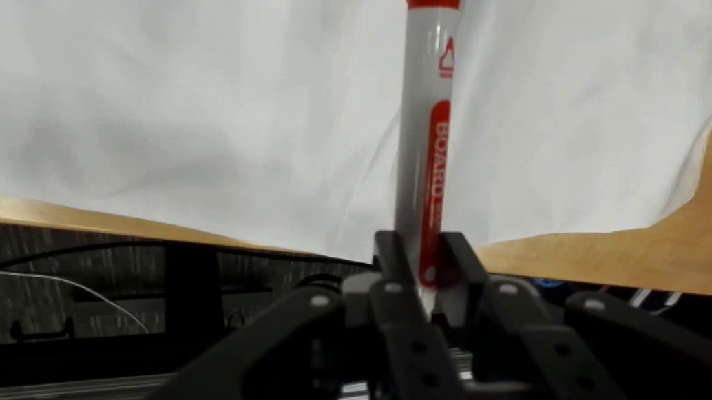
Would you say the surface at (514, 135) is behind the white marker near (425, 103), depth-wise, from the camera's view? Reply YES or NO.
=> YES
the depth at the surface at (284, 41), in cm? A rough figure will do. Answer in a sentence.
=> Seen from the camera, the surface at (284, 41) lies at a depth of 24 cm.
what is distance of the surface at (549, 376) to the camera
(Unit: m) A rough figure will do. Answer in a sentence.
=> The surface at (549, 376) has a depth from the camera of 0.09 m.
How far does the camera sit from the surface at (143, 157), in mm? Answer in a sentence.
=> The surface at (143, 157) sits 249 mm from the camera.
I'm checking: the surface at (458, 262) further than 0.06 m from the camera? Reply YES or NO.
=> YES
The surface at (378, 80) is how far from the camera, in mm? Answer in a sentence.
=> The distance from the camera to the surface at (378, 80) is 265 mm.
